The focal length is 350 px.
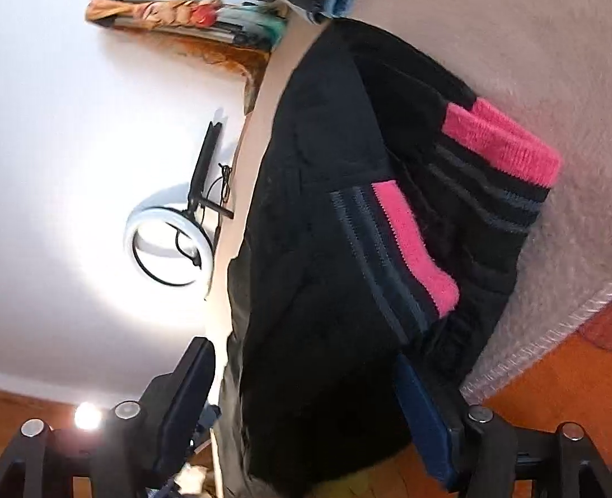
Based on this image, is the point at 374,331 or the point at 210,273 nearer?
the point at 374,331

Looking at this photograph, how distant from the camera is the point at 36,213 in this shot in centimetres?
69.0

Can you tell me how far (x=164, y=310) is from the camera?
1.095m

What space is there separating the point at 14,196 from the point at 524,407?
993 mm

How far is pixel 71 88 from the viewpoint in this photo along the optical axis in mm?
498

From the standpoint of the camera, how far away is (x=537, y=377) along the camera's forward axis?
0.087m

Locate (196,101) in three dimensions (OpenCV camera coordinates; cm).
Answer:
(-20.9, -28.4, 59.4)

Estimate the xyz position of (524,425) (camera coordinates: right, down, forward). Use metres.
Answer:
(0.073, 0.058, 0.086)

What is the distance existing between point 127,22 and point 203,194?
0.417 metres

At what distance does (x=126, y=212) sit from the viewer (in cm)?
76.2

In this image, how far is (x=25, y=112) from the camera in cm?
49.4

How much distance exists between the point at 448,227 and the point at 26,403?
2.449 m

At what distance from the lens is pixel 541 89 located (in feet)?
0.294

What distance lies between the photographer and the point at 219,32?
1.413 ft

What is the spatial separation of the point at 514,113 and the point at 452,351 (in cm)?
8.8

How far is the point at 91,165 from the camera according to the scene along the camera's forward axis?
2.101ft

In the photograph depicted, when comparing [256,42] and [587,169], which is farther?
[256,42]

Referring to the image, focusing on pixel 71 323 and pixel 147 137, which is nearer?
pixel 147 137

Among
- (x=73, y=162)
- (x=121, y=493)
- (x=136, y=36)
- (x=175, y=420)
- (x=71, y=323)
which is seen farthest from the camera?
(x=71, y=323)

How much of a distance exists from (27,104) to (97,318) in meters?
0.831

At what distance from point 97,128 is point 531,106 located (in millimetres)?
728

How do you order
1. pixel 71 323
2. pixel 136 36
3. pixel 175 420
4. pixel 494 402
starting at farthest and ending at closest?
pixel 71 323 → pixel 136 36 → pixel 494 402 → pixel 175 420

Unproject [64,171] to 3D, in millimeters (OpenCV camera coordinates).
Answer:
(-549, -177, 630)
